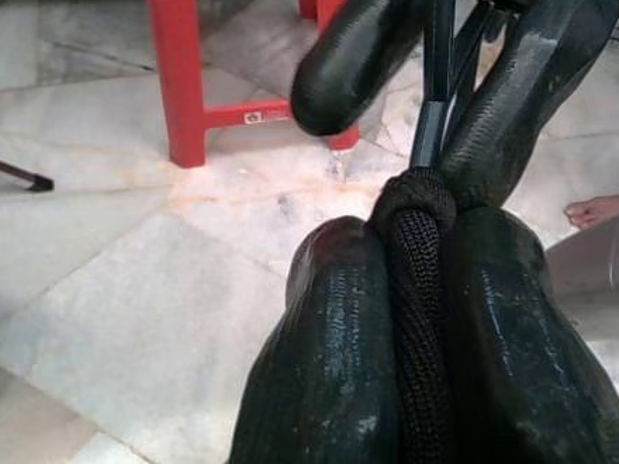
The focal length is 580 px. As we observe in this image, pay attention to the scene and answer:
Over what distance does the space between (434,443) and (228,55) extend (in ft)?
3.53

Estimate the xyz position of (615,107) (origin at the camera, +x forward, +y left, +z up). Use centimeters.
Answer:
(108.7, -62.3, 25.4)

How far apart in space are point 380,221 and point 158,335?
2.591ft

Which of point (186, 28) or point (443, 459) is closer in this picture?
point (443, 459)

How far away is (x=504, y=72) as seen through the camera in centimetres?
10.4

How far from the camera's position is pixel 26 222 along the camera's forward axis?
88.9cm

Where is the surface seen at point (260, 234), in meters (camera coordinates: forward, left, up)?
(0.911, 0.076, -0.003)

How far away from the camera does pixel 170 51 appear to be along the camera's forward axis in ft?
2.53

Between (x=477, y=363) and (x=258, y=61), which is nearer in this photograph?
(x=477, y=363)

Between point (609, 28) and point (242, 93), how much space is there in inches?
37.73

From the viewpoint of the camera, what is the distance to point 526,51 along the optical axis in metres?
0.10

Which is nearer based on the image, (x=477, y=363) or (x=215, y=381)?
(x=477, y=363)

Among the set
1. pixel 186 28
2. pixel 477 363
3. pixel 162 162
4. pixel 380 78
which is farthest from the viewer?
pixel 162 162

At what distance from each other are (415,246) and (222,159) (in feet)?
2.95

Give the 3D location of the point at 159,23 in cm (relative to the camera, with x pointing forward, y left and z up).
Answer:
(74.1, 19.4, 27.2)

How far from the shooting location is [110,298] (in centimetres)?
85.0

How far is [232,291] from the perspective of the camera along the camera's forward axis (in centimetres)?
87.0

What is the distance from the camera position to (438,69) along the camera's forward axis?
10.9 centimetres

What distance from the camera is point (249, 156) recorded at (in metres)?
0.97

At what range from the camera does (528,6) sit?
0.11m

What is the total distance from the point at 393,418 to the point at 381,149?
0.96 metres

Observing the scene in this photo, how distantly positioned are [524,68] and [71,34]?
3.593ft

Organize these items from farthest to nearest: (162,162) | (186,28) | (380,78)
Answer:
(162,162) → (186,28) → (380,78)
